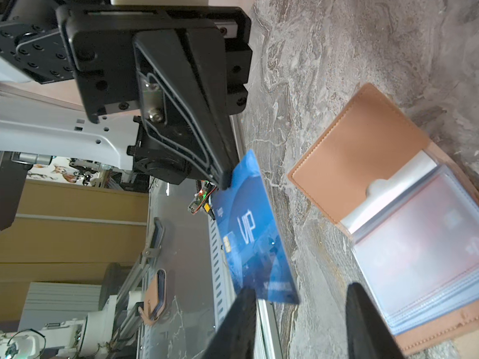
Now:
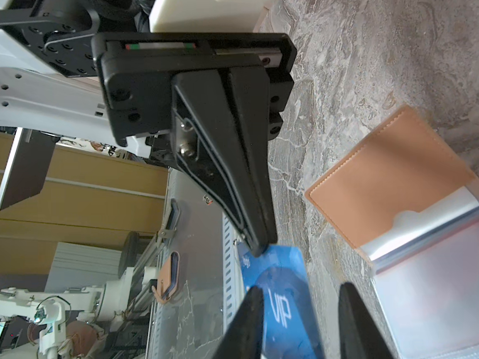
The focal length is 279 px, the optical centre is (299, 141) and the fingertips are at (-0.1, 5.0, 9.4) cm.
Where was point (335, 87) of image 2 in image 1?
[309, 86]
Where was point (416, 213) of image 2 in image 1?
[385, 181]
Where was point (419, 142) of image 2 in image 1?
[383, 115]
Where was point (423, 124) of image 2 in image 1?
[386, 98]
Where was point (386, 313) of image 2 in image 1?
[368, 278]
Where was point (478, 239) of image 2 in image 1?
[437, 194]
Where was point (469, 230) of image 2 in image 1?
[429, 188]
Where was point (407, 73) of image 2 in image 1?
[371, 65]
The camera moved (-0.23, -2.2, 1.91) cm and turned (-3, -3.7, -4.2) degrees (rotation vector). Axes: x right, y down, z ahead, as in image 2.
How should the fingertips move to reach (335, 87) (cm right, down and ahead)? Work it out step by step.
Match in image 1: (309, 86)
Lens distortion: small
Without the rotation = (309, 86) rotated by (3, 3.7, 4.2) degrees = (332, 72)
Parallax in y = 72 − 87 = -15 px
Pixels from centre = 72 − 141 = -69 px
Depth = (focal length × move down − pixels from centre × move ahead) / parallax = (279 × (-2.2) − (-69) × 1.91) / (-15) = (-613.8 − (-131.79)) / (-15) = -482.01 / (-15) = 32.1 cm
Right of the camera ≈ 4.2 cm
Down from the camera ≈ -5.8 cm
Offset = (right, down, depth) − fingertips = (4.2, -5.8, 32.1) − (-0.1, 5.0, 9.4) = (4.3, -10.8, 22.7) cm
Between the fingers? no
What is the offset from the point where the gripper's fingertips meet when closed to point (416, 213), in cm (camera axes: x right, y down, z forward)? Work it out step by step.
Match in image 1: (385, 181)
Lens distortion: small
Without the rotation = (385, 181) rotated by (3, 3.7, 4.2) degrees = (402, 174)
Parallax in y = 174 − 213 = -39 px
Pixels from centre = 174 − 141 = 33 px
Depth = (focal length × move down − pixels from centre × move ahead) / parallax = (279 × (-2.2) − 33 × 1.91) / (-39) = (-613.8 − 63.03) / (-39) = -676.83 / (-39) = 17.4 cm
Right of the camera ≈ 7.4 cm
Down from the camera ≈ 4.3 cm
Offset = (right, down, depth) − fingertips = (7.4, 4.3, 17.4) − (-0.1, 5.0, 9.4) = (7.5, -0.7, 8.0) cm
Between the fingers? no
